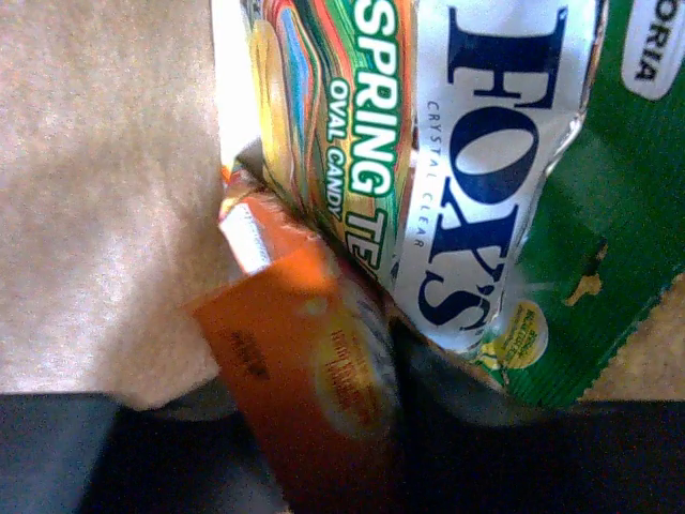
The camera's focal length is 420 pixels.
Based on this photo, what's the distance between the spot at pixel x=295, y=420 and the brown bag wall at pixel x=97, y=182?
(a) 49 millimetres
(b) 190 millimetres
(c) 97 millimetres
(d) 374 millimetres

(b) 190 millimetres

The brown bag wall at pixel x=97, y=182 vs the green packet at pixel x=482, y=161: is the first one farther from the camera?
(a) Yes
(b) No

(a) Yes

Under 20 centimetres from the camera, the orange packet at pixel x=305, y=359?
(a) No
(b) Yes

(b) Yes

